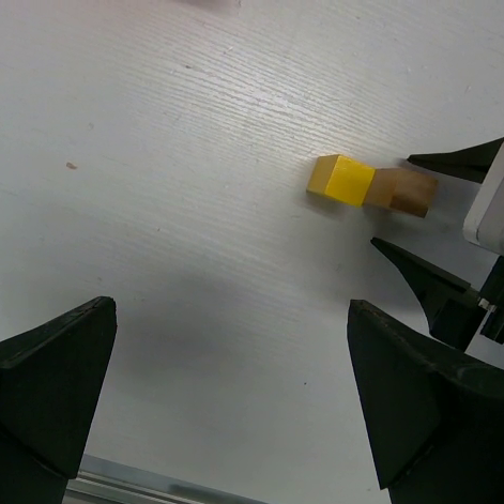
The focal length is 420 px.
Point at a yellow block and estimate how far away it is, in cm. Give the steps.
Location: (341, 179)
Edge pixels: (334, 199), (348, 157)
Apparent span = √((348 − 334)² + (199 − 157)²) = 44 px
Real span ≈ 2.6 cm
Depth = focal length × real span / apparent span = 420 × 2.6 / 44 = 24.8 cm
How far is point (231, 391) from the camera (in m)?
0.320
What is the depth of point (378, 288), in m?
0.312
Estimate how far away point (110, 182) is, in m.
0.285
